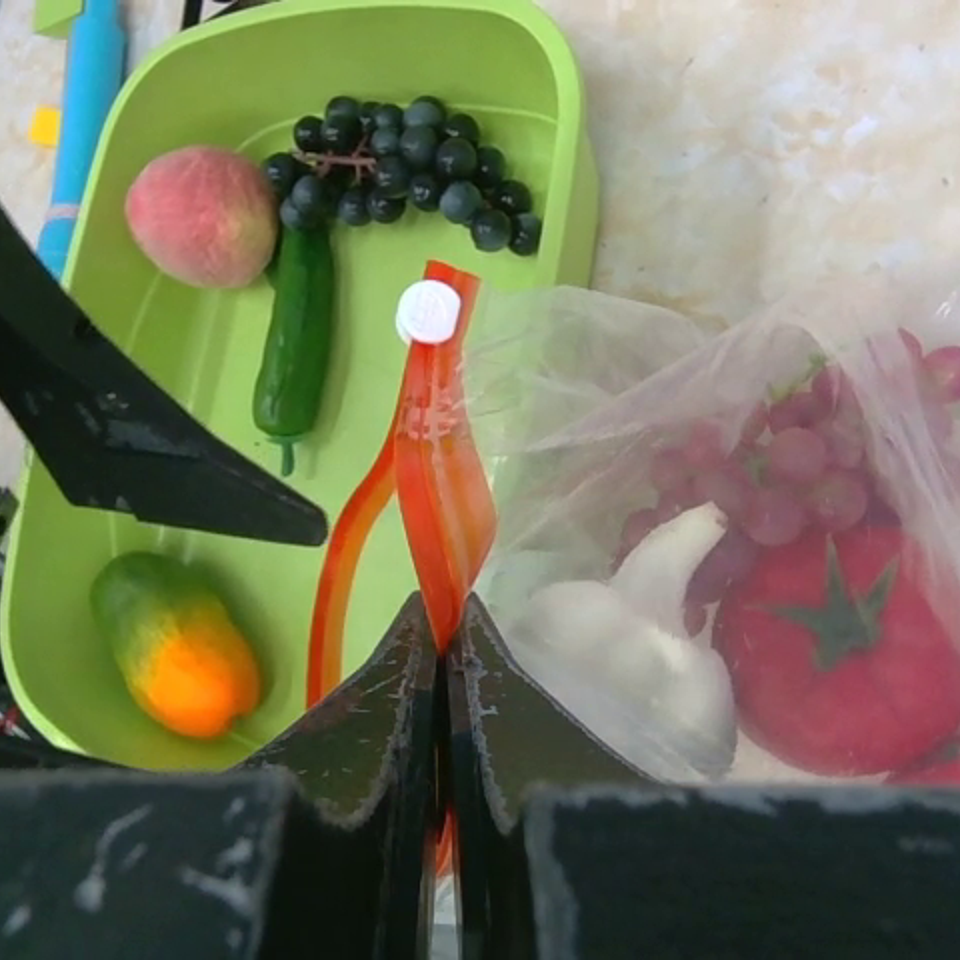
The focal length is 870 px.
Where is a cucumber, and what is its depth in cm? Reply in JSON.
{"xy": [307, 285], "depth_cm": 43.4}
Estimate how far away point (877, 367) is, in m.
0.29
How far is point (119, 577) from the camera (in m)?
0.44
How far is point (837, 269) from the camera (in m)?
0.33
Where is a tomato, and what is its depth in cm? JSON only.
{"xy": [853, 671], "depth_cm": 25.1}
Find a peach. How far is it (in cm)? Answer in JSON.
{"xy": [201, 201], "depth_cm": 41.9}
